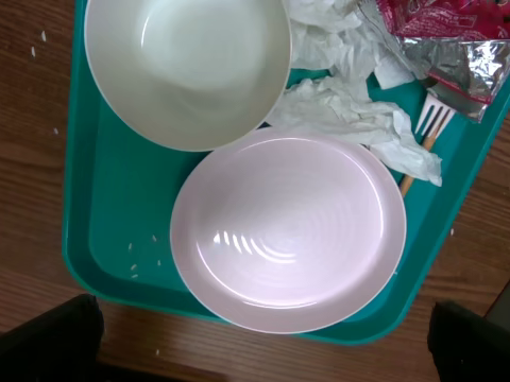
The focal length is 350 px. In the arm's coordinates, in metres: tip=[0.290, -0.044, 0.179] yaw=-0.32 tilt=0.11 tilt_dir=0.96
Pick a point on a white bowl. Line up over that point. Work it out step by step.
White bowl: pixel (188, 56)
Spot straight below the gripper: (258, 156)
Offset right in the image: about -0.049 m
Offset up in the image: about 0.070 m
Image right, in the arm's axes = (cos(yaw), sin(yaw)) = (cos(-0.32), sin(-0.32)) = (0.949, -0.315)
Image up, in the arm's axes = (-sin(yaw), cos(yaw)) = (0.315, 0.949)
Move = offset right * image right + offset up * image up = -0.049 * (0.949, -0.315) + 0.070 * (0.315, 0.949) = (-0.024, 0.082) m
Goal = tip + move = (0.290, -0.044) + (-0.024, 0.082) = (0.266, 0.038) m
Distance to move = sqrt((-0.024)^2 + 0.082^2) = 0.085 m
Lined up already (within 0.02 m)? 0.085 >= 0.02, so no
